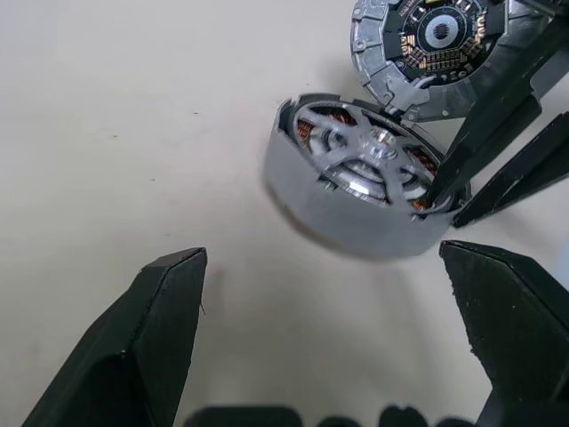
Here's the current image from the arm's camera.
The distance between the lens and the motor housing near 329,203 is 0.137 metres.
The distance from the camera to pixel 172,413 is 0.073 metres.
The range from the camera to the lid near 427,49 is 0.157 metres.
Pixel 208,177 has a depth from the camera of 0.163 metres.
